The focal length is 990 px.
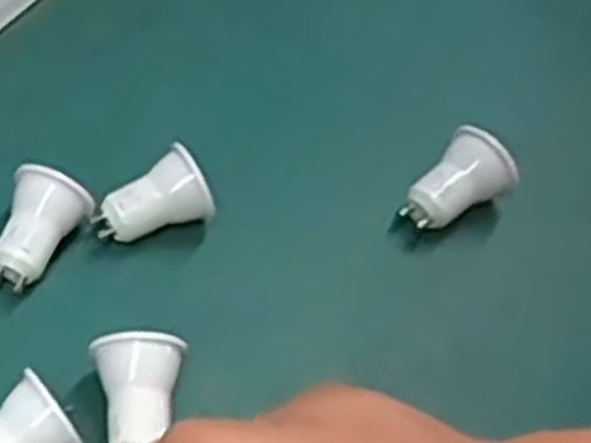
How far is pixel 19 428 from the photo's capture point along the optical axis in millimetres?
317

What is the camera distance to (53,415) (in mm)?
314

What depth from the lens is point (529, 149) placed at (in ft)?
2.087

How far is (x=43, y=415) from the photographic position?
1.031 feet

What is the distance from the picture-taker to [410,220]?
1.410 feet

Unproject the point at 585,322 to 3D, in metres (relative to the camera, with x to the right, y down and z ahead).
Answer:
(0.183, 0.064, 0.686)

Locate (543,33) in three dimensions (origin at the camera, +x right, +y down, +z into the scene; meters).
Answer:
(0.146, -0.113, 0.618)

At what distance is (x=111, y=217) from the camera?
1.274ft

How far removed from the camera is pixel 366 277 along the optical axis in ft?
2.156

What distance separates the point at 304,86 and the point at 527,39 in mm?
134

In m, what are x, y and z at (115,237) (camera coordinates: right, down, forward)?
(-0.072, 0.007, 0.392)

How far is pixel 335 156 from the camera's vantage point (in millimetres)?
623

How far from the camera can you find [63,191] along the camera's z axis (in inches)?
14.65
